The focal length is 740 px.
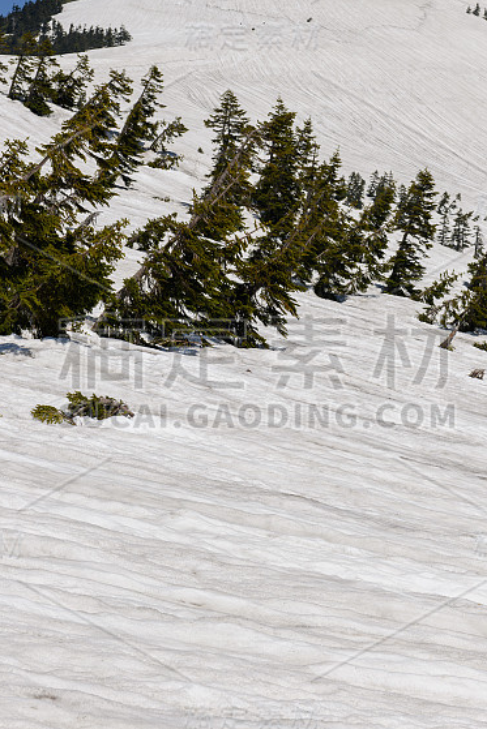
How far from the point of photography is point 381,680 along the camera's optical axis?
18.7ft

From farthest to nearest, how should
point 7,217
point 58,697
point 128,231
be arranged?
point 128,231
point 7,217
point 58,697

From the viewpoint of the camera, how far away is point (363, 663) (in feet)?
19.3

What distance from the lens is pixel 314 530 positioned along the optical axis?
367 inches

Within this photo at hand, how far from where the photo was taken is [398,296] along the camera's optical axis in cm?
4917

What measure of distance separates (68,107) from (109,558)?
70.4m

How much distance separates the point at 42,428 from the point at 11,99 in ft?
192

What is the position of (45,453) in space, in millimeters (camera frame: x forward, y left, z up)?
(10572, 2819, -1262)

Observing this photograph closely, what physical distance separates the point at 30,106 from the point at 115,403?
55.9m

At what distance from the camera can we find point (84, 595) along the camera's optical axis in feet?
20.8

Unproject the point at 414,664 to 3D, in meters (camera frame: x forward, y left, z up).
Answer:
(5.99, -1.39, -2.44)

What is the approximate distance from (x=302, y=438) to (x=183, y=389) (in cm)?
350

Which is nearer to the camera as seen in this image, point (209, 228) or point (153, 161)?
point (209, 228)

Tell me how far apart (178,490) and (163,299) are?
13333 mm

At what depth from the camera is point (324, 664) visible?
18.9 ft

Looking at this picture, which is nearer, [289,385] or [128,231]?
[289,385]

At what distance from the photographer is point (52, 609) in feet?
19.6

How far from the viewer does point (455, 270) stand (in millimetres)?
58695

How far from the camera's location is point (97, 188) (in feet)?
65.9

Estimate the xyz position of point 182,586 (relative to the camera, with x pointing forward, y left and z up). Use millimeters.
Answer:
(6952, 575, -2082)

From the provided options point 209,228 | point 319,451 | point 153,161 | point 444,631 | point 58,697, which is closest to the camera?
point 58,697

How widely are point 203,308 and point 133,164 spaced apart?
31.2m
